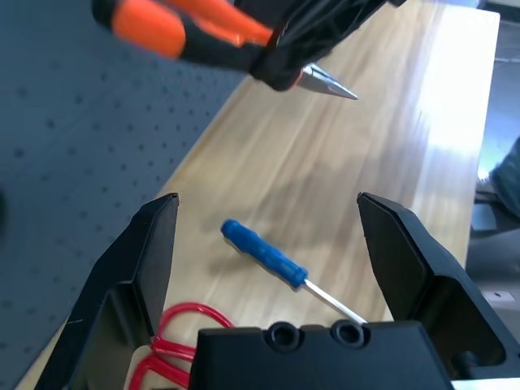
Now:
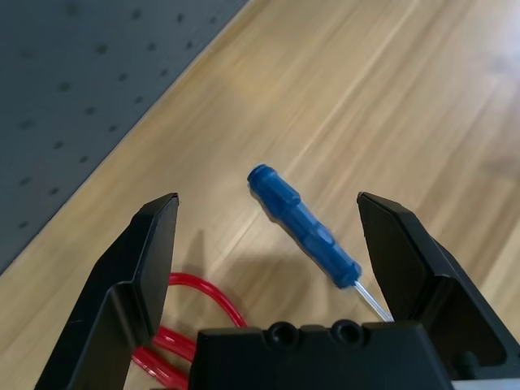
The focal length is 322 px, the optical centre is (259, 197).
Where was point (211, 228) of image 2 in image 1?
[201, 270]
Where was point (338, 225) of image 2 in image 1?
[287, 250]
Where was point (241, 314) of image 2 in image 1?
[233, 323]
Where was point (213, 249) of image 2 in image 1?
[205, 284]
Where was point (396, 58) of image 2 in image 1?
[302, 148]
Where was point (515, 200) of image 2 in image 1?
hidden
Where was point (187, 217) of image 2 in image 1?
[184, 266]
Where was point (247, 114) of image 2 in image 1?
[215, 196]
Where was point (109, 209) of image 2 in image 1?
hidden
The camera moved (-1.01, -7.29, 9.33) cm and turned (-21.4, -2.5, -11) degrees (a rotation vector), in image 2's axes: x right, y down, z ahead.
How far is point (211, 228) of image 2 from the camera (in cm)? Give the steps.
Same point in image 1: (201, 270)
Lens distortion: small
Without the rotation = (201, 270) rotated by (21.4, 2.5, 11) degrees = (215, 138)
Disparity in y = 138 − 228 = -90 px
Pixels from centre = 138 − 197 = -59 px
Depth = (focal length × move down − pixels from centre × move ahead) / disparity = (322 × (-7.29) − (-59) × 9.33) / (-90) = (-2347.38 − (-550.47)) / (-90) = -1796.91 / (-90) = 20.0 cm
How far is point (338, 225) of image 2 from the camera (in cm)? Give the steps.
Same point in image 1: (287, 250)
Lens distortion: small
Without the rotation = (287, 250) rotated by (21.4, 2.5, 11) degrees = (302, 135)
Disparity in y = 135 − 225 = -90 px
Pixels from centre = 135 − 197 = -62 px
Depth = (focal length × move down − pixels from centre × move ahead) / disparity = (322 × (-7.29) − (-62) × 9.33) / (-90) = (-2347.38 − (-578.46)) / (-90) = -1768.92 / (-90) = 19.7 cm
